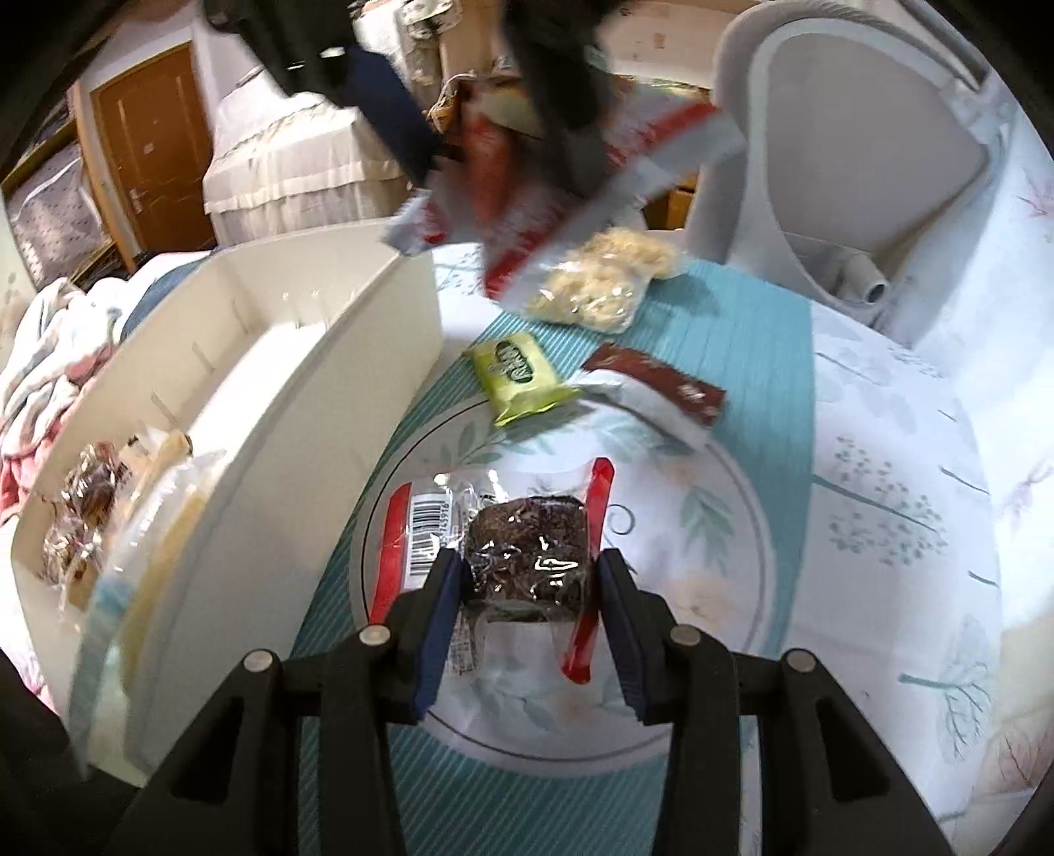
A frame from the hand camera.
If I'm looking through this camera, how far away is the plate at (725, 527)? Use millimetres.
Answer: approximately 180mm
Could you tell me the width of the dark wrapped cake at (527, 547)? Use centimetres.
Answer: approximately 3.8cm
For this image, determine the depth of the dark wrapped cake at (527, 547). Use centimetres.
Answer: approximately 11.7cm
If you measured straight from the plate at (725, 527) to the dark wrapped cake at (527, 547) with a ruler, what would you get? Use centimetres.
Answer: approximately 11.6cm
